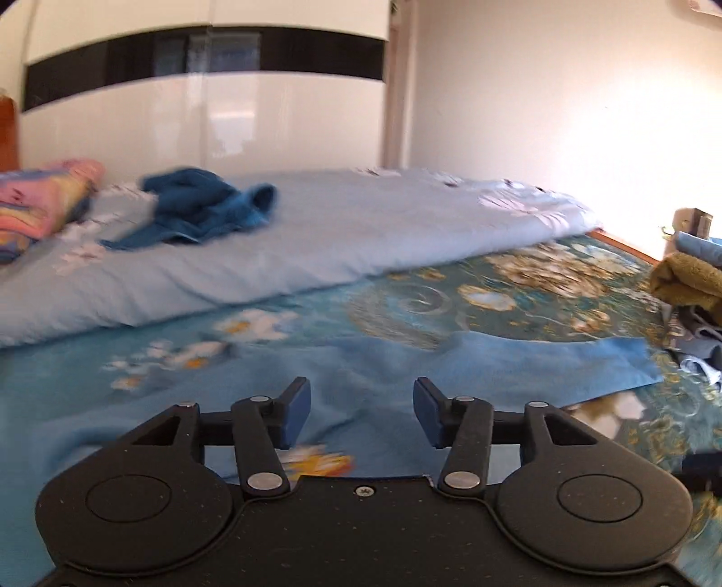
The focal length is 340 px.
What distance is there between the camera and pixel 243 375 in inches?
10.74

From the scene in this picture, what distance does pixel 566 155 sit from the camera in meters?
1.845

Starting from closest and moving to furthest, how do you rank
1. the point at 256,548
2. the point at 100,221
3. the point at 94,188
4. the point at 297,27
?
the point at 256,548 < the point at 100,221 < the point at 94,188 < the point at 297,27

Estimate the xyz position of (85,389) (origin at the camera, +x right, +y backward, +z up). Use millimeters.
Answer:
(-289, -246, -91)

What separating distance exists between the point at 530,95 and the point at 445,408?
8.783ft

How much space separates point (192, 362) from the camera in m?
0.312

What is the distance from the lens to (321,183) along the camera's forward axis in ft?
3.308

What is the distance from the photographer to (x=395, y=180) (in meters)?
1.191

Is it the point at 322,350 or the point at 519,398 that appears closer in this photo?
the point at 519,398

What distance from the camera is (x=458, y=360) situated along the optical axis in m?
0.299

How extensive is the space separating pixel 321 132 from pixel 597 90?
1789 mm

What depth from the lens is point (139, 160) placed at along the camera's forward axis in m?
1.255

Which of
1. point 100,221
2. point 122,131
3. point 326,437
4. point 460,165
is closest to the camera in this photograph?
point 326,437

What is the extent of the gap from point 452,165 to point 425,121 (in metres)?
0.616

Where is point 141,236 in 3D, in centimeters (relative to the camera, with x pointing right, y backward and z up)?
(-38.7, -47.7, 11.1)

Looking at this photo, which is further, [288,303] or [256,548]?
[288,303]

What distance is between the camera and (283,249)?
1.481ft

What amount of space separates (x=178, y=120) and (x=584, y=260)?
1734mm

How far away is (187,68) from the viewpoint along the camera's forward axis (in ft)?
3.838

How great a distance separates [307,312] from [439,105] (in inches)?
124.11

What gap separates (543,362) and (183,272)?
426mm

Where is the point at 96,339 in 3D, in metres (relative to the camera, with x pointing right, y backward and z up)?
(-0.336, -0.316, -0.047)

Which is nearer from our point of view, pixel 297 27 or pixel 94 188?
pixel 94 188
